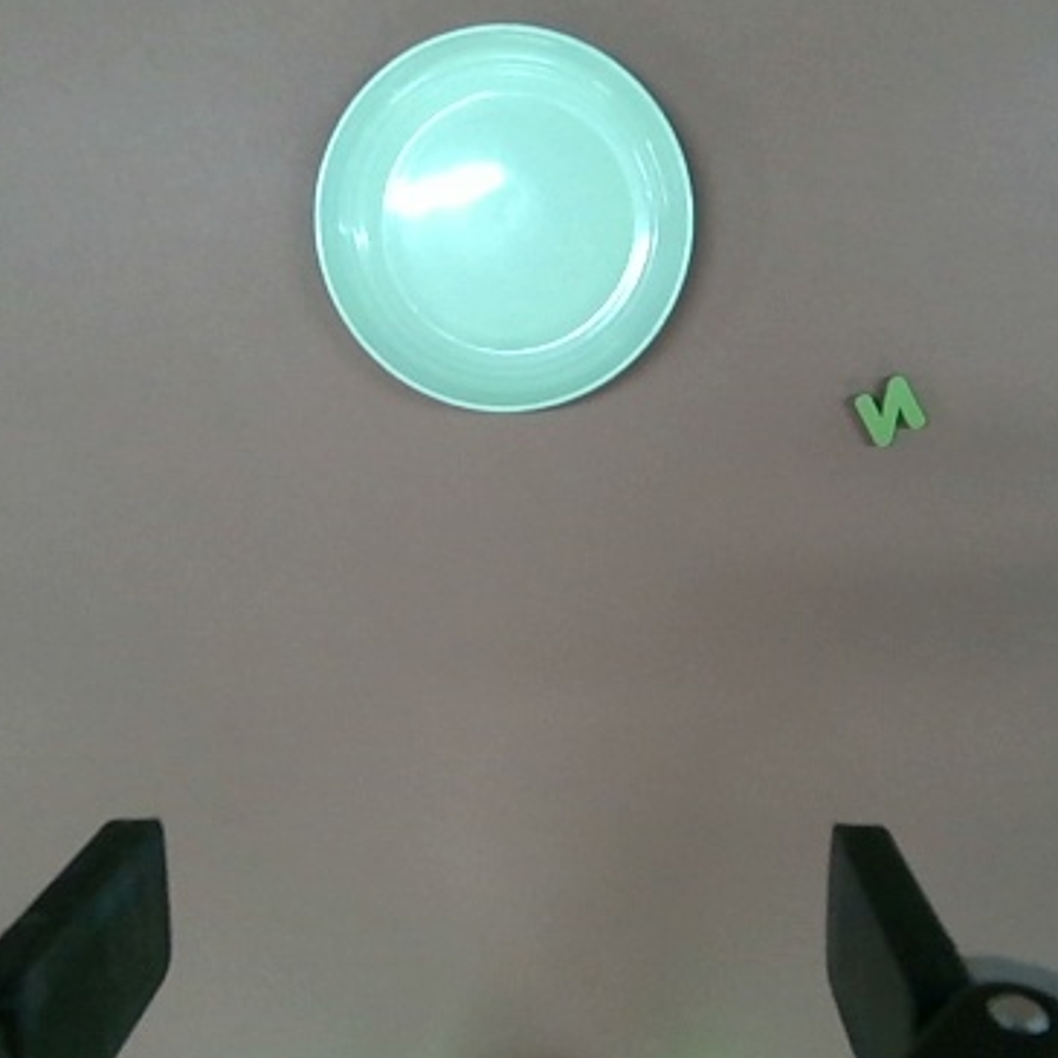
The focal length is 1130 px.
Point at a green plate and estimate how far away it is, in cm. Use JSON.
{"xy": [502, 215], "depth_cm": 60.9}
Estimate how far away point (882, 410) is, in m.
0.616
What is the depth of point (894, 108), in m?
0.594
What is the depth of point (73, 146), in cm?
61.7
